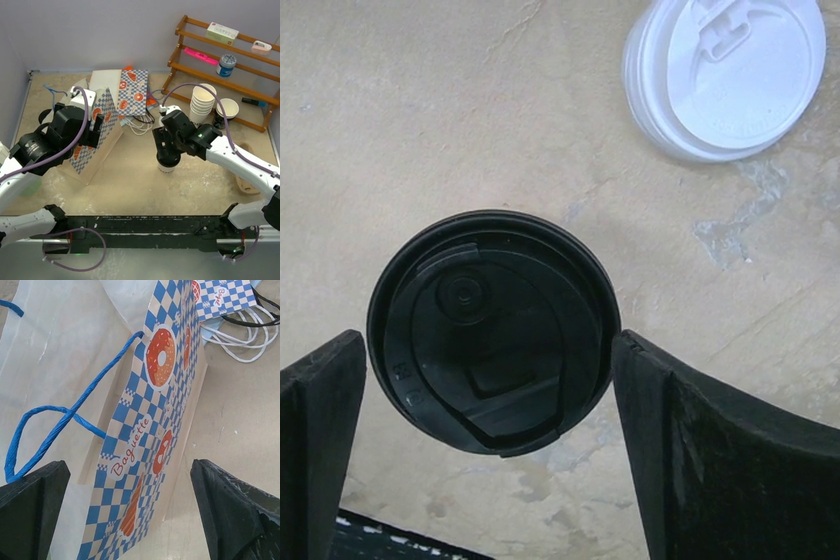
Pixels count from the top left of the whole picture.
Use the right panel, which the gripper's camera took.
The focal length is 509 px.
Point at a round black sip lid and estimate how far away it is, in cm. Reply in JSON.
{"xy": [491, 330], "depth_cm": 16.0}
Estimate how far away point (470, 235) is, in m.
0.157
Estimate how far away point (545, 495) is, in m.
0.324
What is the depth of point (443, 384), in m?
0.167
